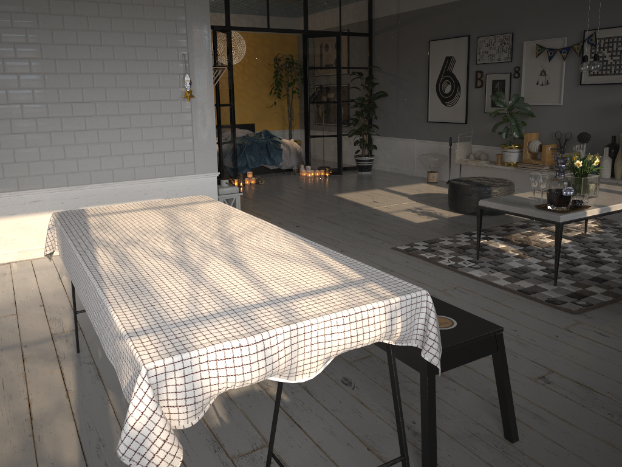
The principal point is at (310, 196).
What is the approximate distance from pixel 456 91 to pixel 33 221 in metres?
5.83

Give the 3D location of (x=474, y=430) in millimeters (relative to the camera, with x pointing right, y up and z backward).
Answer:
(658, -941, -2168)

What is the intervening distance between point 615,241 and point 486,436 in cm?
333

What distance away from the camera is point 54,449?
210cm

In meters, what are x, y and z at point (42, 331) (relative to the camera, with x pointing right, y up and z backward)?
(-1.59, -0.79, -3.18)

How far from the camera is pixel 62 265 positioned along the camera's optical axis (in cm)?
443

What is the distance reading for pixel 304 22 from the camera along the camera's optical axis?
873 cm

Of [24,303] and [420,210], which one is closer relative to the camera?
[24,303]

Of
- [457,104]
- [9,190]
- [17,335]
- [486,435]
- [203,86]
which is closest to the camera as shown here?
[486,435]

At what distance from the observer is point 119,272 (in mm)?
1762

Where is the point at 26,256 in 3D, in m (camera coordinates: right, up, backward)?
(-2.44, -0.52, -4.62)

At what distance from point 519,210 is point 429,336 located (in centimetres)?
268

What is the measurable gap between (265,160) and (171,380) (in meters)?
8.05

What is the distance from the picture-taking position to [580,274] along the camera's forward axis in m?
3.93

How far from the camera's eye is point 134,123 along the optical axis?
16.1ft

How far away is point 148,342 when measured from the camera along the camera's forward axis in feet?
4.10

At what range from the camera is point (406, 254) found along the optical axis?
14.9 feet

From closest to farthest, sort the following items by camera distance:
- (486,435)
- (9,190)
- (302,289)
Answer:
(302,289), (486,435), (9,190)

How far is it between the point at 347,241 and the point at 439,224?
117 cm

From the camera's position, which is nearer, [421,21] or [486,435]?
[486,435]

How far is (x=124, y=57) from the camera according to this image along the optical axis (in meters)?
4.77

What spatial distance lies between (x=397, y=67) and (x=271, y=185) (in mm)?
2946

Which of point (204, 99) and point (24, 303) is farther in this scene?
point (204, 99)
